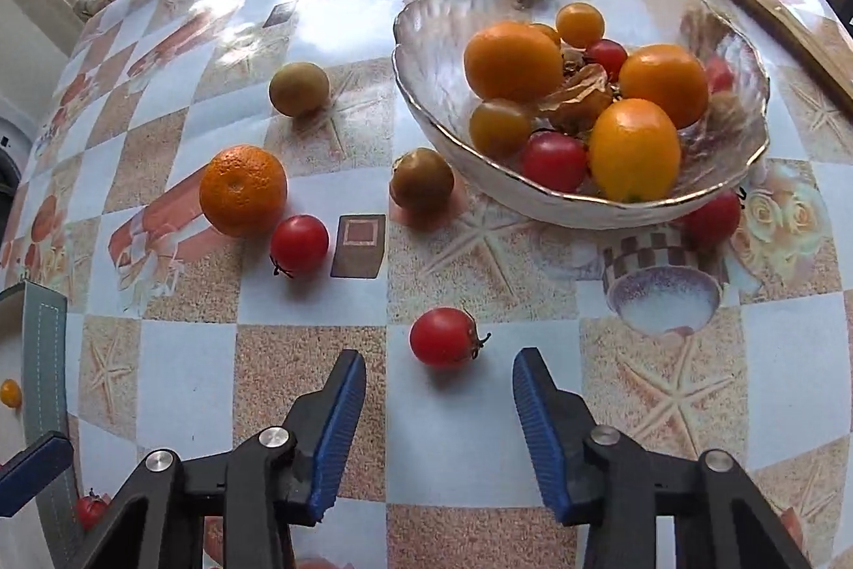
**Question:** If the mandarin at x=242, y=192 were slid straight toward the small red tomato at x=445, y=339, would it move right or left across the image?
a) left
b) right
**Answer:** b) right

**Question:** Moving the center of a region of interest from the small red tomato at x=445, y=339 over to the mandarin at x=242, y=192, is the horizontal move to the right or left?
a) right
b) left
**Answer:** b) left

